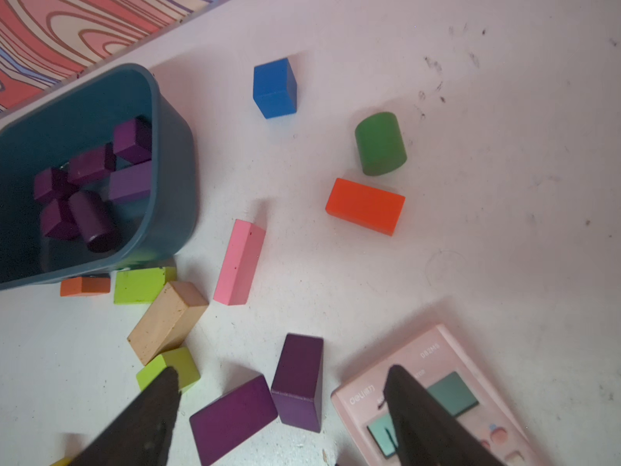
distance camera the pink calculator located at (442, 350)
6.4 in
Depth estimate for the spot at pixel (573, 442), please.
6.3 in
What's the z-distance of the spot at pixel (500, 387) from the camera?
6.7 in
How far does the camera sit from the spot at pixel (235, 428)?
7.0 in
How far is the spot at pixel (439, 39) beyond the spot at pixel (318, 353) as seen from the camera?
1.2 in
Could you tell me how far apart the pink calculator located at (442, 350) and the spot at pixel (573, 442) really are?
3.0 in
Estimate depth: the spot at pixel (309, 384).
6.7 in
